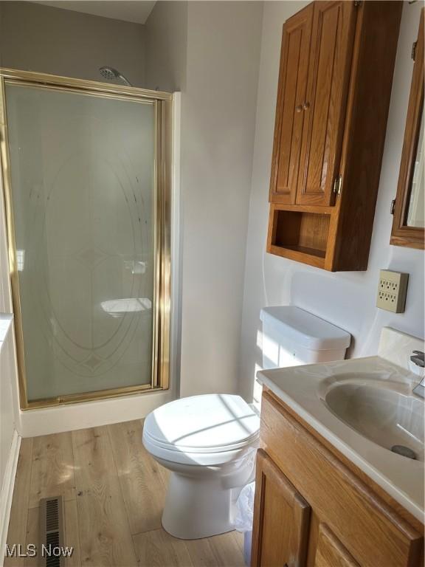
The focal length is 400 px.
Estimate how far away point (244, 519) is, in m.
1.57
